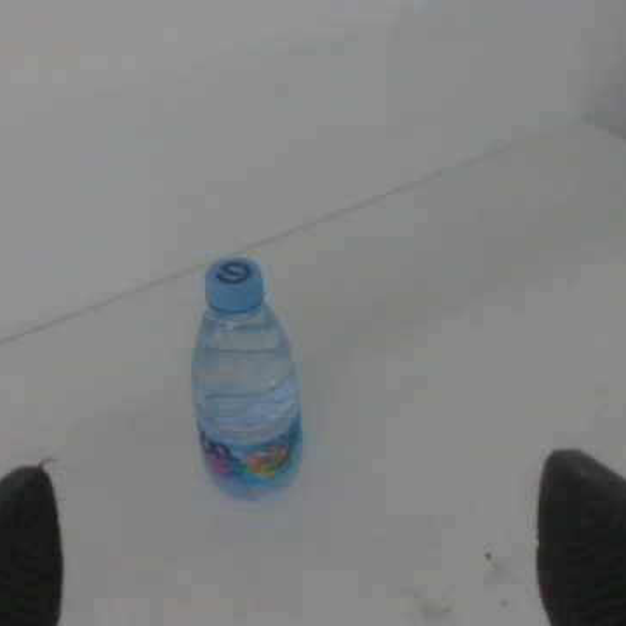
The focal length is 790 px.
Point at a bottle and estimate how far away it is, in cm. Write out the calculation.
Position in the image: (246, 379)
Opposite edges: (191, 386), (294, 370)
Size in the image = √((294 - 191)² + (386 - 370)²) = 104 px
True size ≈ 6.2 cm
Depth = focal length · true size / size in the image = 790 · 6.2 / 104 = 47.1 cm
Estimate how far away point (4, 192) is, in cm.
58.1
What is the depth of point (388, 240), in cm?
72.3
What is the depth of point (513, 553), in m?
0.47
